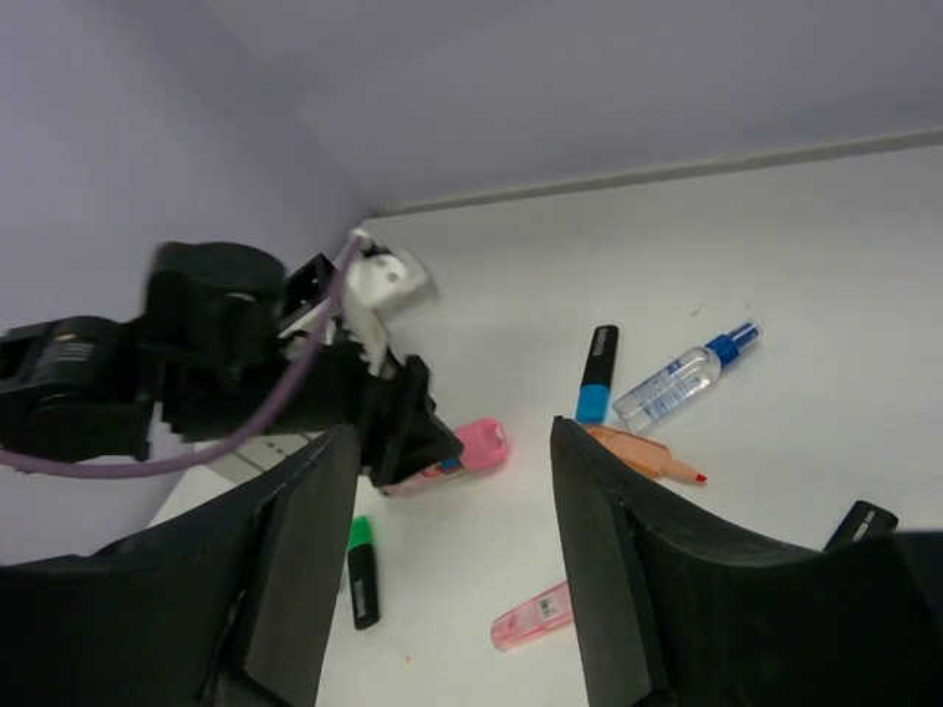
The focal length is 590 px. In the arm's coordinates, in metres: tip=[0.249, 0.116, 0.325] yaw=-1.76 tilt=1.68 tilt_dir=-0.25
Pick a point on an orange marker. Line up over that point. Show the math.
Orange marker: at (650, 457)
Where the gripper would land: below the image
Gap right in the image: about -0.001 m
Gap up in the image: about 0.179 m
Image right, in the arm's axes = (cos(yaw), sin(yaw)) = (cos(-1.76), sin(-1.76)) = (-0.188, -0.982)
Image up, in the arm's axes = (-sin(yaw), cos(yaw)) = (0.982, -0.188)
Move = gap right * image right + gap up * image up = -0.001 * (-0.188, -0.982) + 0.179 * (0.982, -0.188) = (0.176, -0.033) m
Goal = tip + move = (0.249, 0.116) + (0.176, -0.033) = (0.425, 0.083) m
Length of the move = sqrt(0.176^2 + (-0.033)^2) = 0.179 m
Lined up before the move (within 0.02 m)? 0.179 >= 0.02, so no
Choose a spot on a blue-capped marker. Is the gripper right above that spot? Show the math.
Blue-capped marker: at (600, 361)
Where the gripper would land: below the image
Gap right in the image: about -0.020 m
Gap up in the image: about 0.287 m
Image right, in the arm's axes = (cos(yaw), sin(yaw)) = (cos(-1.76), sin(-1.76)) = (-0.188, -0.982)
Image up, in the arm's axes = (-sin(yaw), cos(yaw)) = (0.982, -0.188)
Move = gap right * image right + gap up * image up = -0.020 * (-0.188, -0.982) + 0.287 * (0.982, -0.188) = (0.286, -0.034) m
Goal = tip + move = (0.249, 0.116) + (0.286, -0.034) = (0.535, 0.082) m
Length of the move = sqrt(0.286^2 + (-0.034)^2) = 0.288 m
Lined up (within 0.02 m)? 0.288 >= 0.02, so no
